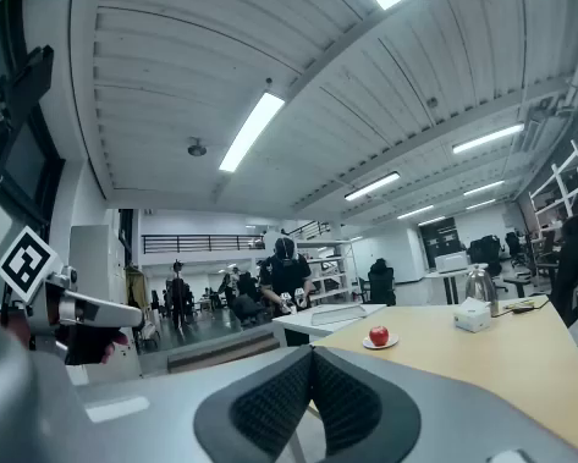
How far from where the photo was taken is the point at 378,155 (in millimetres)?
2848

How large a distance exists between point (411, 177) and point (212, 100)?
4.051 metres

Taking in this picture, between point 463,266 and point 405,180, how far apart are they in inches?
100.55

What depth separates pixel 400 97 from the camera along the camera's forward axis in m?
1.715

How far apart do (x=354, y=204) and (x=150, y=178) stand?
4.566 m

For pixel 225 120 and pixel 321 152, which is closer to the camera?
pixel 225 120

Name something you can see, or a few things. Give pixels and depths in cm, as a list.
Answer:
- apple (378,335): 57.4 cm

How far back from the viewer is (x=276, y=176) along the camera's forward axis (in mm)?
3290

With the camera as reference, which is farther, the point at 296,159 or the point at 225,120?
the point at 296,159

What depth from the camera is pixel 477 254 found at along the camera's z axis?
2.795m

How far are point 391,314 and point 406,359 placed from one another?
584 millimetres

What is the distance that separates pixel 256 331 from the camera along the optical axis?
3057 millimetres

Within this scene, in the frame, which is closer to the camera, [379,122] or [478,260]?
[379,122]

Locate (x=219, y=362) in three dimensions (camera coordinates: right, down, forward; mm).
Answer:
(-1032, 1779, 2166)

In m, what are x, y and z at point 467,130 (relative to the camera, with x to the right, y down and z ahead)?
(2.748, -1.762, 2.016)

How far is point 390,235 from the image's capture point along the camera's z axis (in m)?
5.115

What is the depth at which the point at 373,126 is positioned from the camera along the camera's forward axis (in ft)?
7.303

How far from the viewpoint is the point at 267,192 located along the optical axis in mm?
3798
